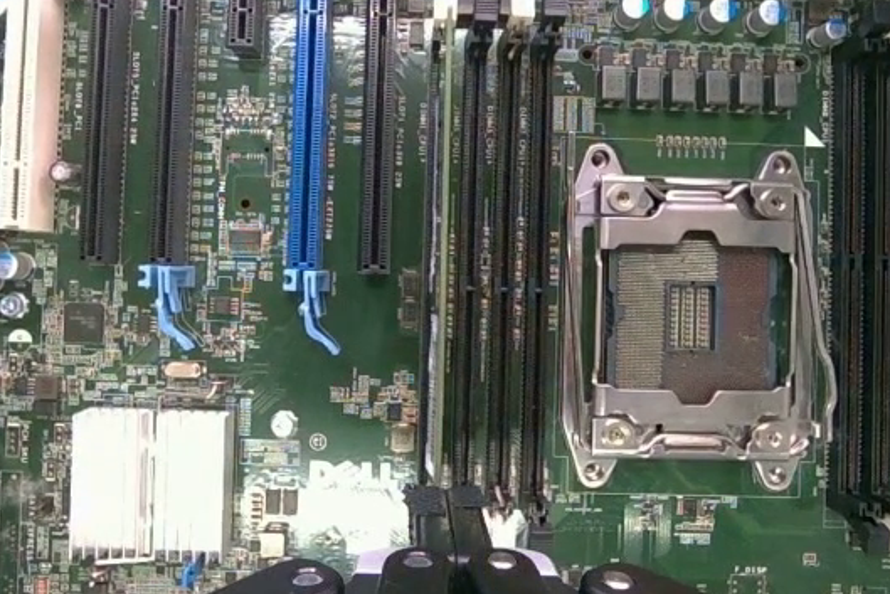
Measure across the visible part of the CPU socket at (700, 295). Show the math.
Actual size ≈ 8.3 cm
Edges: (696, 458), (704, 179)
Size in pixels = √((704 − 696)² + (458 − 179)²) = 279 px
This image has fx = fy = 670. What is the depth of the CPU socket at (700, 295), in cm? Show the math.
Depth = focal length × actual size ÷ size in pixels = 670 × 8.3 ÷ 279 = 19.9 cm
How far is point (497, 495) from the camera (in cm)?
19.4
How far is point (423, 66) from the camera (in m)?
0.202
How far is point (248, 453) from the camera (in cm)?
19.8
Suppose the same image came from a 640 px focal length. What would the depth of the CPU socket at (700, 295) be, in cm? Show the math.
Depth = focal length × actual size ÷ size in pixels = 640 × 8.3 ÷ 279 = 19.0 cm
